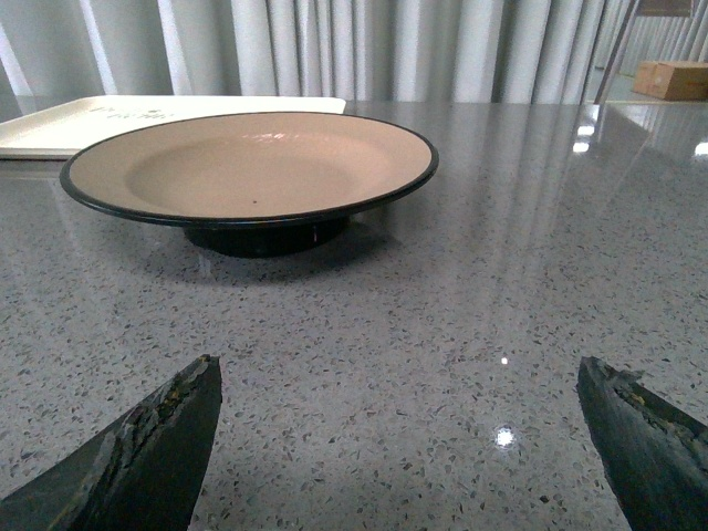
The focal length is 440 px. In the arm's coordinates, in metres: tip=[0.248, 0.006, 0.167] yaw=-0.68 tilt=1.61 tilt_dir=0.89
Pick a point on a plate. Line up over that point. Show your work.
Plate: pixel (259, 170)
Where the gripper would land: (387, 516)
Gap right in the image: about -0.081 m
Gap up in the image: about 0.252 m
Image right, in the arm's axes = (cos(yaw), sin(yaw)) = (cos(-0.68), sin(-0.68)) = (0.778, -0.629)
Image up, in the arm's axes = (-sin(yaw), cos(yaw)) = (0.629, 0.778)
Move = gap right * image right + gap up * image up = -0.081 * (0.778, -0.629) + 0.252 * (0.629, 0.778) = (0.095, 0.247) m
Target = tip + move = (0.248, 0.006) + (0.095, 0.247) = (0.343, 0.253) m
Distance to move = sqrt(0.095^2 + 0.247^2) = 0.265 m
Lined up to begin with (within 0.02 m)? 0.265 >= 0.02, so no
